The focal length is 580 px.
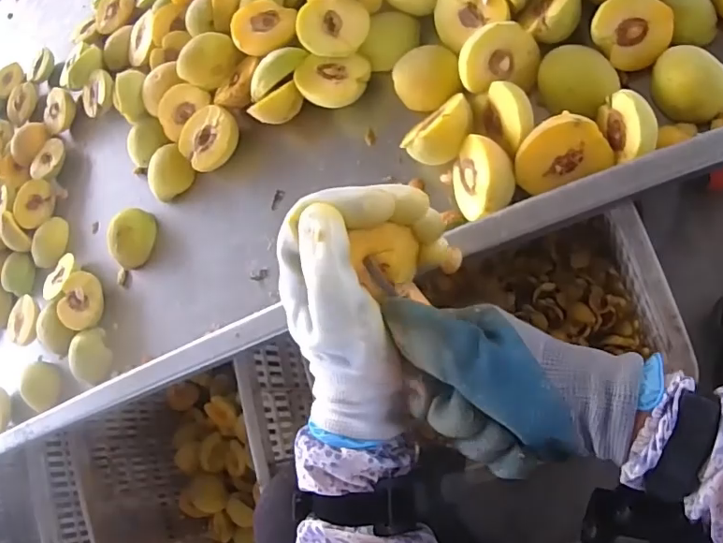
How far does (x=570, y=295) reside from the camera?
0.66m

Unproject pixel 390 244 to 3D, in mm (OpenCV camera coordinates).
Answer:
(16, -15, 318)

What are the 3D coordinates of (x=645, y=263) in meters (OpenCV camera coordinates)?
(0.252, -0.010, 0.471)

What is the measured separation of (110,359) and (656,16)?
56.8cm

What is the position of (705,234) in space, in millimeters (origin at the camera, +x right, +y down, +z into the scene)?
(450, -57, 662)

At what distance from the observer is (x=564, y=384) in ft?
0.85

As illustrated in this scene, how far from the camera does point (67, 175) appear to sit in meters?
0.65

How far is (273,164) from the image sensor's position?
1.677 feet

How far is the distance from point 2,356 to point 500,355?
2.170 feet

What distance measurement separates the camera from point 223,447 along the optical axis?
84.0 cm

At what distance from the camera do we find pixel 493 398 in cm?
27.1

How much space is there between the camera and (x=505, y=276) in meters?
0.72

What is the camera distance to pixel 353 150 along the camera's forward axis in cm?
48.3

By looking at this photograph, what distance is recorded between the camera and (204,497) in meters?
0.81

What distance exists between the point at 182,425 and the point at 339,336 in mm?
659
